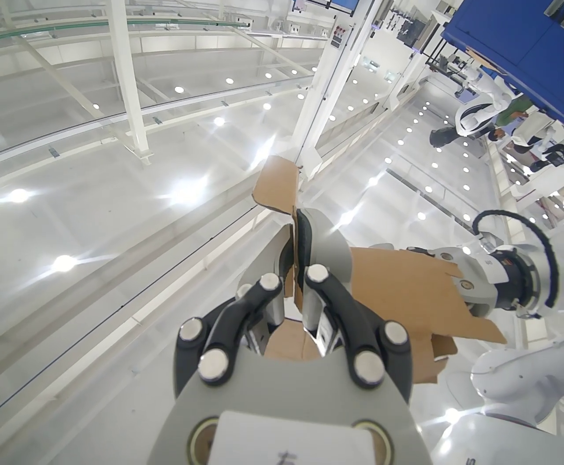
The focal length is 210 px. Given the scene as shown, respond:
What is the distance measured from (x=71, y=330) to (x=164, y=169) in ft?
10.144

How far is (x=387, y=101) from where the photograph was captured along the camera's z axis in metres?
6.763

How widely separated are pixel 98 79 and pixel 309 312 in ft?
19.722

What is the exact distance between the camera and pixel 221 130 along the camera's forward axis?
4.759m

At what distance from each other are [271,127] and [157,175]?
291.9 cm

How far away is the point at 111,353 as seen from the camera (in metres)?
3.180

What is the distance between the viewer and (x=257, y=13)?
5005mm

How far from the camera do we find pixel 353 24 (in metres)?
3.921

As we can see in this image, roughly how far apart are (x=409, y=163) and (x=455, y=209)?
70.09 inches

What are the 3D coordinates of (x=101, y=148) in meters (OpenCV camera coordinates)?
(-3.477, -1.350, 3.651)

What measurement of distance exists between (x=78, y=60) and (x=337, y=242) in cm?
603.6

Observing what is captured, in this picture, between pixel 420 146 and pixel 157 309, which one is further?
pixel 420 146

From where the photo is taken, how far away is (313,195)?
5242mm

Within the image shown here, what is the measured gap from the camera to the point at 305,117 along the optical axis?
15.668 feet

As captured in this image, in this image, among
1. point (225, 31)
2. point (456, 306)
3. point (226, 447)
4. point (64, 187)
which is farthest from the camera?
point (225, 31)

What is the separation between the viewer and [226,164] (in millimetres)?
4490

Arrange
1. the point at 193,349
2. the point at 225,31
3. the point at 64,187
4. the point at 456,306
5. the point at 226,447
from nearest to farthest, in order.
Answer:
1. the point at 226,447
2. the point at 193,349
3. the point at 456,306
4. the point at 64,187
5. the point at 225,31

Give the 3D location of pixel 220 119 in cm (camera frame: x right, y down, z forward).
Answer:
(-156.5, -236.9, 485.3)

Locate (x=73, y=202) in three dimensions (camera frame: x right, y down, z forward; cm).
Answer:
(-354.4, -30.6, 319.4)

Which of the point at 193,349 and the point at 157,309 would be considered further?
the point at 157,309

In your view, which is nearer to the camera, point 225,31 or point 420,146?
point 225,31

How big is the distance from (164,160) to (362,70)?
21.550ft

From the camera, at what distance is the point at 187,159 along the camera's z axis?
4196 millimetres
